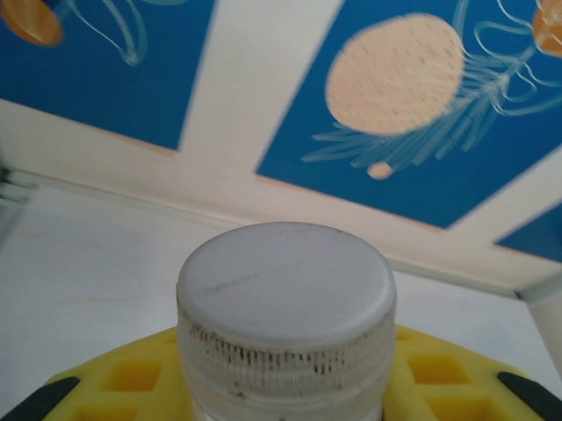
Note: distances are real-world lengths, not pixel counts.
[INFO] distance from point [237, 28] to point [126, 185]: 33.9 cm
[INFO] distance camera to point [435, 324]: 70.8 cm
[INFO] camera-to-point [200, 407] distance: 6.4 cm
